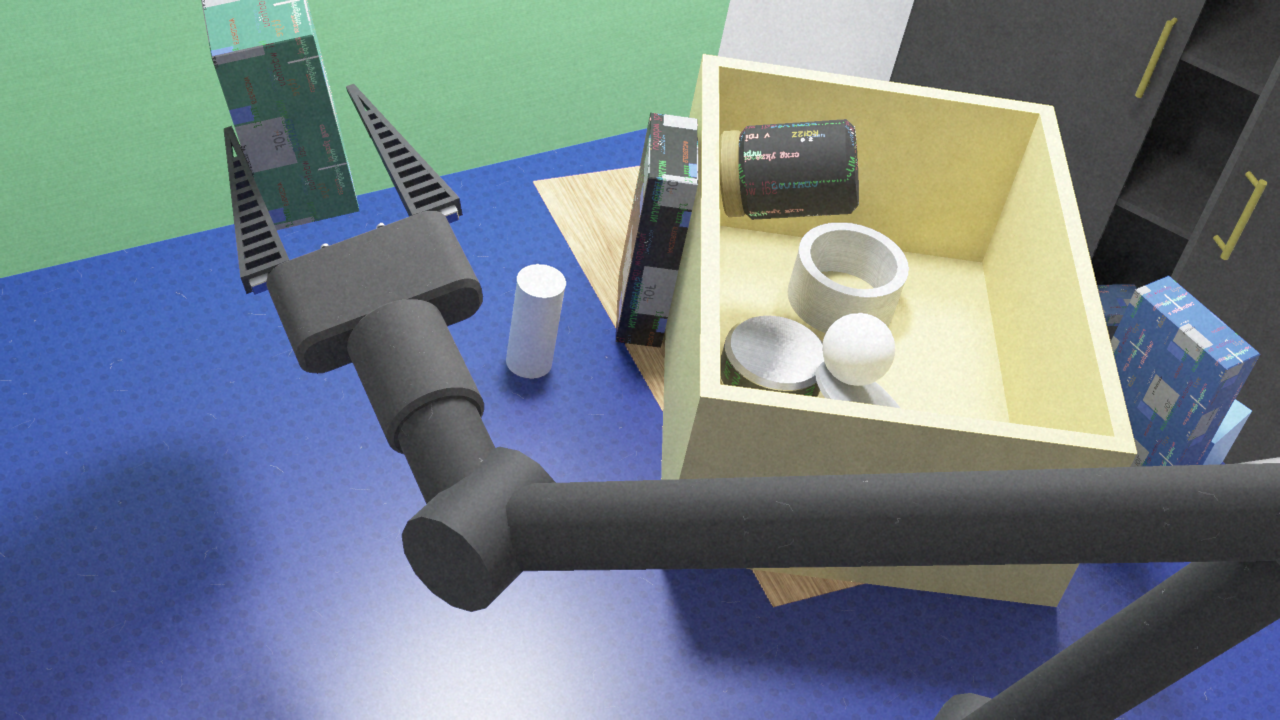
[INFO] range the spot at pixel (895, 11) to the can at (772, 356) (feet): 7.8
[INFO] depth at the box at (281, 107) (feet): 3.4
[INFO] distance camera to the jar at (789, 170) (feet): 4.3
